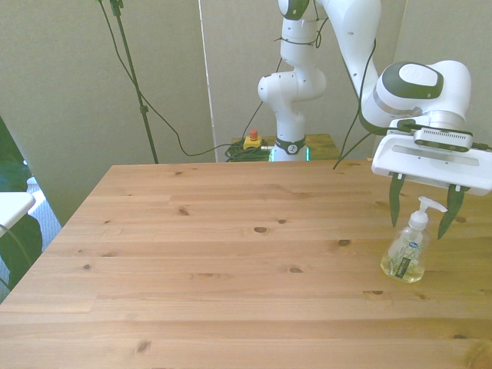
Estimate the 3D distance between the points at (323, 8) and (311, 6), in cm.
3.5
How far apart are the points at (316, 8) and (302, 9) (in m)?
0.041
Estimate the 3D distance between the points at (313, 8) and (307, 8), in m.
0.017
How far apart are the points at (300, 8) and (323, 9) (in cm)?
6.9
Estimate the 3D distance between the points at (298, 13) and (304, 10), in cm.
1.6
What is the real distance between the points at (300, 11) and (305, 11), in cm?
1.8
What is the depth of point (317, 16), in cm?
81.7
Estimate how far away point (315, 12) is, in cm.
79.4
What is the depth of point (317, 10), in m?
0.788
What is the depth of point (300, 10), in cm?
77.3
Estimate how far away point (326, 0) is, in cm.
69.6
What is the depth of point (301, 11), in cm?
77.6
